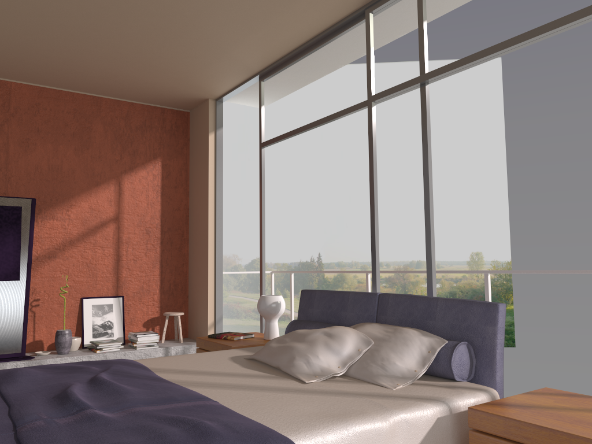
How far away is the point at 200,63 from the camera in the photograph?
510 cm

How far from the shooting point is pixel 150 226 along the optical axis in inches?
244

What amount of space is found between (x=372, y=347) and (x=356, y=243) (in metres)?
20.2

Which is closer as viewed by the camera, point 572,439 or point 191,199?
point 572,439

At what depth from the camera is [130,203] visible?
610cm

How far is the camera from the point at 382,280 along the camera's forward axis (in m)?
22.4

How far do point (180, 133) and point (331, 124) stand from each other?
17.3 metres

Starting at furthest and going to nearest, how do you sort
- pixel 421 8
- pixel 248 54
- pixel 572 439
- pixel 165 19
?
pixel 248 54, pixel 165 19, pixel 421 8, pixel 572 439

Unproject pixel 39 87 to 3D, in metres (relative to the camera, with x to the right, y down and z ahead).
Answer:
(-2.82, -1.48, 5.64)

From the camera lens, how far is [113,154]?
603 centimetres

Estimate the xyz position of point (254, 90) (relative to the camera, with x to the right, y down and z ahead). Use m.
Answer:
(-0.48, -1.51, 5.90)

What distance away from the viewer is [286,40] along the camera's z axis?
4.61 meters

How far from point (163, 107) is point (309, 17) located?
2866 mm

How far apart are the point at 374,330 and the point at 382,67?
72.5 feet

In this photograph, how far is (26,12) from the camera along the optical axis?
13.3 ft

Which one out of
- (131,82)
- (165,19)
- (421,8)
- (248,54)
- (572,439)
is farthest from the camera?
(131,82)

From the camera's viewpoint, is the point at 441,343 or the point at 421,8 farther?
the point at 421,8

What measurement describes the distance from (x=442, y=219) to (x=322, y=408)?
70.1 feet

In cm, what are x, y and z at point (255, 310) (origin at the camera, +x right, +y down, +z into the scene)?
(-179, 395, 2281)

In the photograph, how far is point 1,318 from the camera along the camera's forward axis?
15.9ft

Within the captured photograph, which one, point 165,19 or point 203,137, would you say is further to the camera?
point 203,137

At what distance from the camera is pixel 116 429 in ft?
5.50

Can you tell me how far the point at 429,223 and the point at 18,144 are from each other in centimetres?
444
